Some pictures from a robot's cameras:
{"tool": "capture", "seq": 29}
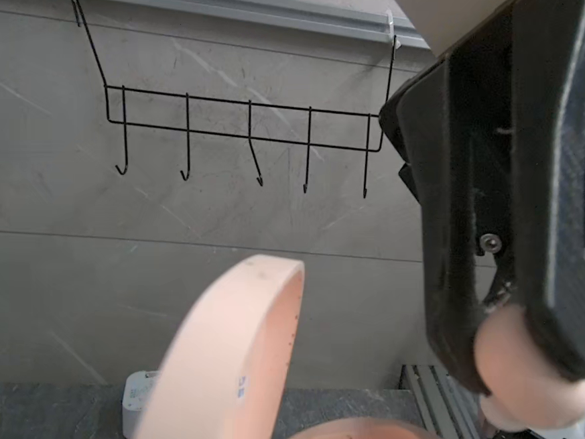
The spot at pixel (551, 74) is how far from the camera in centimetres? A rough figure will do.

~8cm

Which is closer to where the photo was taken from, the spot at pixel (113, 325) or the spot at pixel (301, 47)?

the spot at pixel (301, 47)

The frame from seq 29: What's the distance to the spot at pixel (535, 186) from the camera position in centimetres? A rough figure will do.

~7cm

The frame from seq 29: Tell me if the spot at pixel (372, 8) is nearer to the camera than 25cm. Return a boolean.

false

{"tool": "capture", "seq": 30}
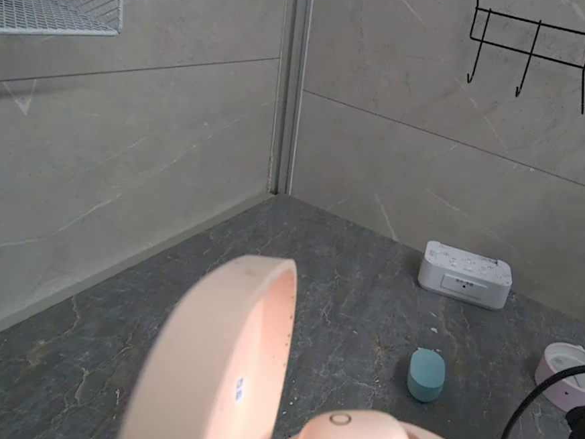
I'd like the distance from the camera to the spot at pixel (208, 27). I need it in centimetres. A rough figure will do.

~68cm

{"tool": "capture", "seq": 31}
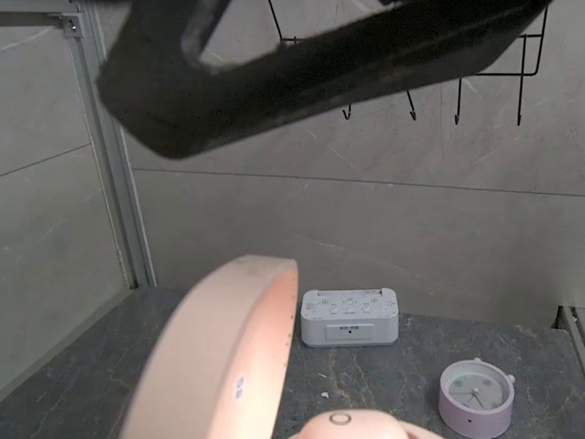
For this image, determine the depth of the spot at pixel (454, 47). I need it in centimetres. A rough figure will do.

~8cm

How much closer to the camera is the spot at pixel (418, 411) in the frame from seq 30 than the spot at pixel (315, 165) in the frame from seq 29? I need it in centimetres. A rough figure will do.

18cm

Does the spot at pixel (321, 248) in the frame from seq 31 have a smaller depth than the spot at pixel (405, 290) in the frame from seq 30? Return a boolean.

false

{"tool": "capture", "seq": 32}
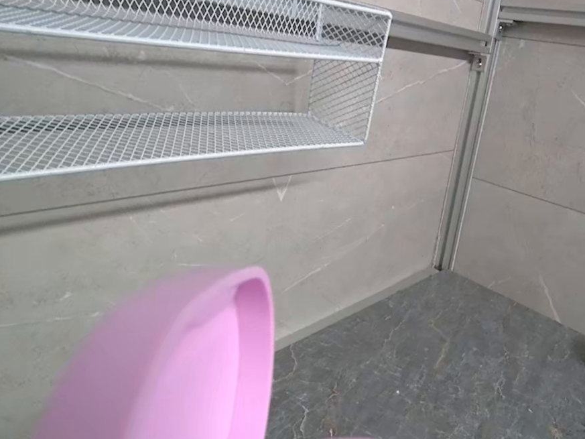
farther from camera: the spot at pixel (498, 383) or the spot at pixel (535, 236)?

the spot at pixel (535, 236)

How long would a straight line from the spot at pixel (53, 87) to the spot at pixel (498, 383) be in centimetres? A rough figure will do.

~59cm

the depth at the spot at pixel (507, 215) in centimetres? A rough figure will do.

~84cm

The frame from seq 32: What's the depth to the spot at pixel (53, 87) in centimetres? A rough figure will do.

~42cm

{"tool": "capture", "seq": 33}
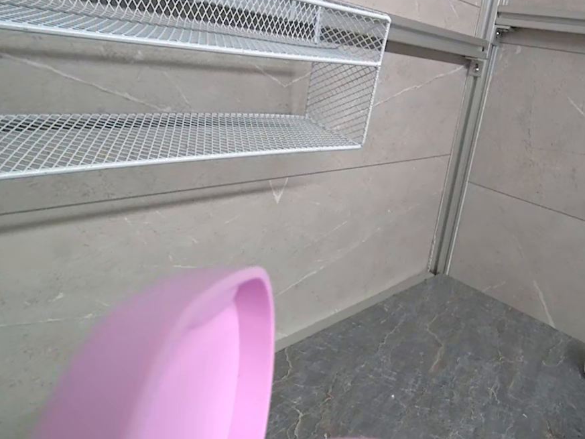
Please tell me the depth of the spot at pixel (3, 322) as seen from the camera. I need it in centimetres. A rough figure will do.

~44cm

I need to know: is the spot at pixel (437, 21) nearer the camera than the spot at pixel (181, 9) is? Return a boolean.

false

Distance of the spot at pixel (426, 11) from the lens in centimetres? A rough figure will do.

~69cm

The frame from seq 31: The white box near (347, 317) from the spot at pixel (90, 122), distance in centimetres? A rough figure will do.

~50cm

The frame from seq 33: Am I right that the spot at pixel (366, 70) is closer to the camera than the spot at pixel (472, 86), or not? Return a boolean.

true

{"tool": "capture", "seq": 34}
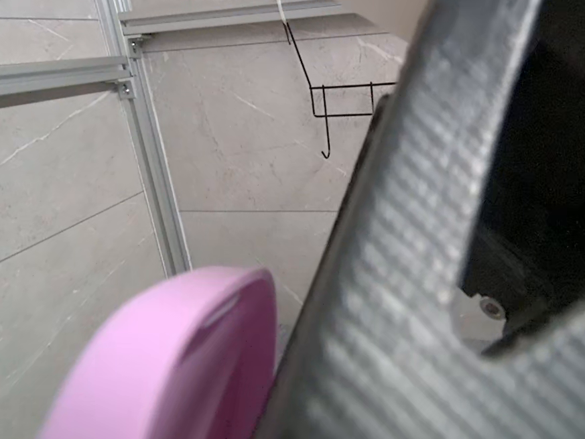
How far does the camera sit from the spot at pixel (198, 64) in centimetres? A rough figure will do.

~78cm

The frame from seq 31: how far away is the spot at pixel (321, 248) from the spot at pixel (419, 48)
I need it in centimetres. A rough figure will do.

~69cm

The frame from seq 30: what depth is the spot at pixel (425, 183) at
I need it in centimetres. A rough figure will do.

~79cm

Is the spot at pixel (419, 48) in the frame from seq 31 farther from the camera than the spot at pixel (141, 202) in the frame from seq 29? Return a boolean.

false

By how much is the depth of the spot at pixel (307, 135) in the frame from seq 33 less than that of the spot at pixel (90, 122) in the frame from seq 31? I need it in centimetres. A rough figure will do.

29cm

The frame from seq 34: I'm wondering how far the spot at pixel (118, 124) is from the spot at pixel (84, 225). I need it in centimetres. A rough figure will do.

~17cm

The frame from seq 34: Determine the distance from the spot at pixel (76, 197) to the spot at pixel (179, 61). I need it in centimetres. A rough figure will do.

~25cm

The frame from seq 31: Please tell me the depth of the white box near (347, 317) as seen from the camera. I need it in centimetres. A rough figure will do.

~61cm

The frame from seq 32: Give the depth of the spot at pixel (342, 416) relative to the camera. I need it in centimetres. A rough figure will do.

~52cm

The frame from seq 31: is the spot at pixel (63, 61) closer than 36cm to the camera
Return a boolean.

false

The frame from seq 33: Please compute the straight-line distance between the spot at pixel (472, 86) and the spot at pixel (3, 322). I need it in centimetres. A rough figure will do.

~79cm

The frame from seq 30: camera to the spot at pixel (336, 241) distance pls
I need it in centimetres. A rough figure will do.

~76cm

